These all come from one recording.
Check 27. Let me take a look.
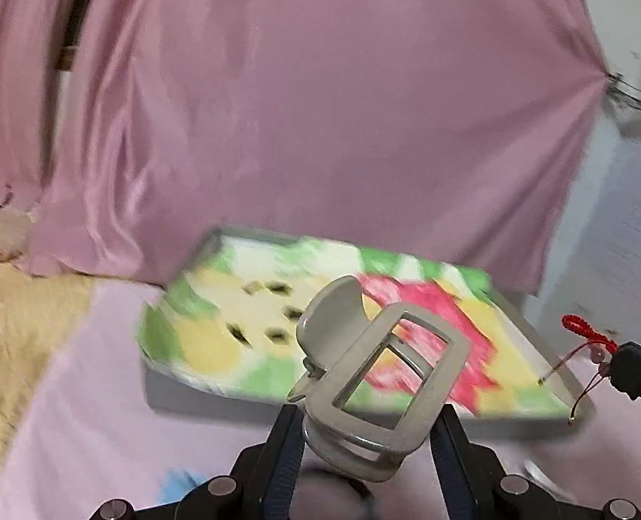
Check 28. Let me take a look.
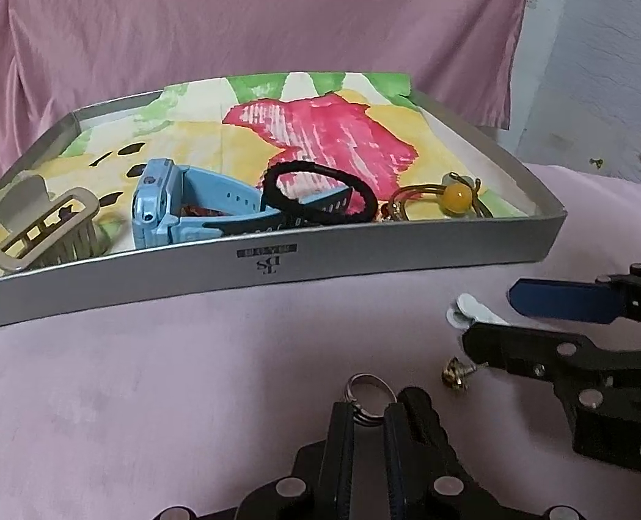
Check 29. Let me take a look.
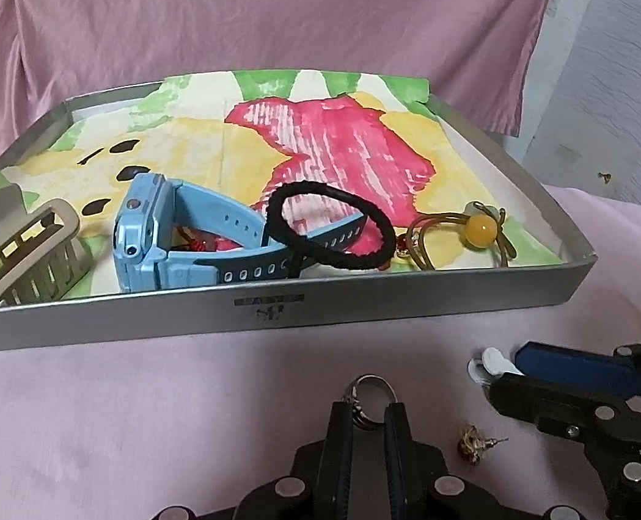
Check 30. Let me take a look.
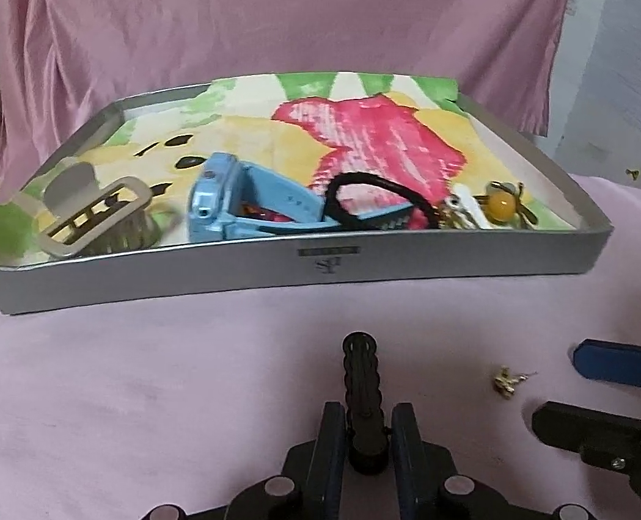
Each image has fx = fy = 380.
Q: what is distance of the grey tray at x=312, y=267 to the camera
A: 155 mm
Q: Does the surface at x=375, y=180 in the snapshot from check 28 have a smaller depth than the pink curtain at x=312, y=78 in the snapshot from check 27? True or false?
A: true
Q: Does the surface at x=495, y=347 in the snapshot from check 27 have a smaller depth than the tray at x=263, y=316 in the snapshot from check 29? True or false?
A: false
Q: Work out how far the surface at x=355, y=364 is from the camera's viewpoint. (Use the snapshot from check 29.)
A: 135 mm
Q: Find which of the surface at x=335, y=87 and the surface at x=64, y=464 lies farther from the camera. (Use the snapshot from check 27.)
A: the surface at x=335, y=87
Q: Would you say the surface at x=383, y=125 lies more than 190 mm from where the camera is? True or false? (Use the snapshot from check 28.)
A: true
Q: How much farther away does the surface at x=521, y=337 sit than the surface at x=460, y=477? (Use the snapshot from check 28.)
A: 48 mm
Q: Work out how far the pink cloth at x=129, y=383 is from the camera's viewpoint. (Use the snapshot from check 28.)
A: 123 mm
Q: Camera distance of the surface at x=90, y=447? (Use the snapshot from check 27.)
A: 161 mm
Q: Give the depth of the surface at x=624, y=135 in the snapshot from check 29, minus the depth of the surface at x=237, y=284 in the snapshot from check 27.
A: 454 mm
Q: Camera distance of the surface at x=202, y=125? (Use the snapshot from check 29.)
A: 272 mm
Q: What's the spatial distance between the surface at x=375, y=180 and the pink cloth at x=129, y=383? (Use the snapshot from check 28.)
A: 187 mm
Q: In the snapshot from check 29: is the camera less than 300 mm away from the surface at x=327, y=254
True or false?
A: true
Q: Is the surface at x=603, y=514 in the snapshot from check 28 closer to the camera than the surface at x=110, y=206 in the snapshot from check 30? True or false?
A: true
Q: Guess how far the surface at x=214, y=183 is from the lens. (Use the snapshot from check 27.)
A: 909 mm
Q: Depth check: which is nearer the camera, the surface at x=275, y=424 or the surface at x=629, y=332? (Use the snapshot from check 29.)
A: the surface at x=275, y=424
